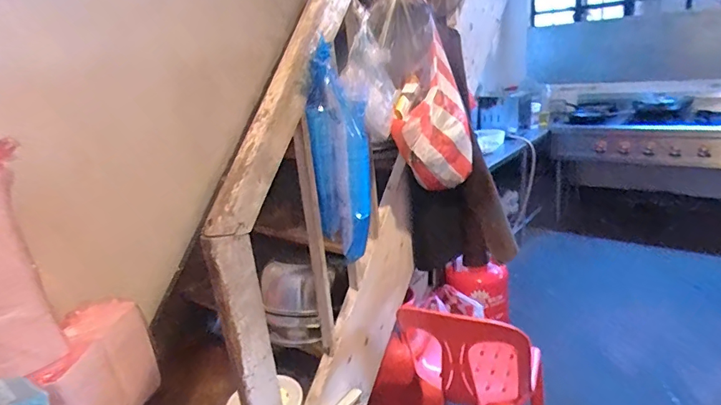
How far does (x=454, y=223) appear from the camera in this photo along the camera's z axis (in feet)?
4.549

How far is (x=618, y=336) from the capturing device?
7.146ft

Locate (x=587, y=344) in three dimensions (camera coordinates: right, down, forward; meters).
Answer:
(1.125, 0.704, 2.224)

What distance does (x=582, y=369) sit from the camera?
2094 mm

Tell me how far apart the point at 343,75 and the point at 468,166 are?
44.7 centimetres

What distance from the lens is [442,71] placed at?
1.164 m

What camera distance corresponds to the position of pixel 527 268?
109.39 inches

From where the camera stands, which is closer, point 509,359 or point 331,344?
point 331,344

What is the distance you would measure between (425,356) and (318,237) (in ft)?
2.342

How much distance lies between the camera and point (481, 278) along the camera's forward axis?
196.2cm

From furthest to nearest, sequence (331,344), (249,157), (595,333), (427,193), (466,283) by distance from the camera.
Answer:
(595,333) → (466,283) → (427,193) → (331,344) → (249,157)

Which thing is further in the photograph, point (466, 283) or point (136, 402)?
point (466, 283)

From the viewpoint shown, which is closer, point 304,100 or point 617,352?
point 304,100

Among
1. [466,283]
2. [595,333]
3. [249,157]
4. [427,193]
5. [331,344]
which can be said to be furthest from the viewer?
[595,333]

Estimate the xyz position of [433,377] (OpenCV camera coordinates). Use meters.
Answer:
(0.242, 0.583, 1.493)

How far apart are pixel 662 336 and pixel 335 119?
196.8cm

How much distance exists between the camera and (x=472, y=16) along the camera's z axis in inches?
61.22

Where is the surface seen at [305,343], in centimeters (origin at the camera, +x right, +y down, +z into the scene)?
(-16.5, 42.2, 133.8)

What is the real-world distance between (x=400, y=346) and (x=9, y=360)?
1119mm

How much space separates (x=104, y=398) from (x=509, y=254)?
1204 mm

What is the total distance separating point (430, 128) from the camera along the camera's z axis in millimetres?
1153

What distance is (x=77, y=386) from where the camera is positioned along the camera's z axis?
1.179 meters

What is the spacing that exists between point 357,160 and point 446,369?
65.3 centimetres
